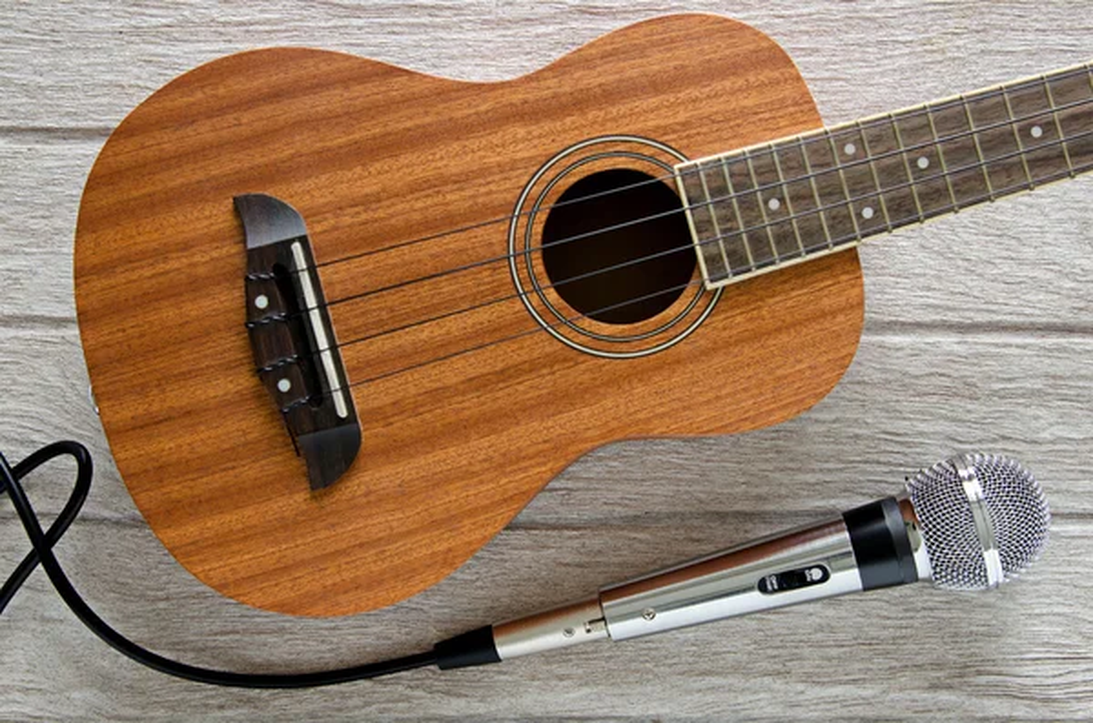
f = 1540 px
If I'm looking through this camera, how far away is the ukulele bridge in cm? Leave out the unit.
56.2
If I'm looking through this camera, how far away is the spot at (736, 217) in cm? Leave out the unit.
57.3
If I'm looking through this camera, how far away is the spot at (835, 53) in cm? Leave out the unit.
64.8
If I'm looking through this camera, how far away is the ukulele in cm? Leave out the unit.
57.3
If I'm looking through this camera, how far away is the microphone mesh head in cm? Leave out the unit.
56.7
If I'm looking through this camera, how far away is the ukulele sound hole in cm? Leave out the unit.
61.3
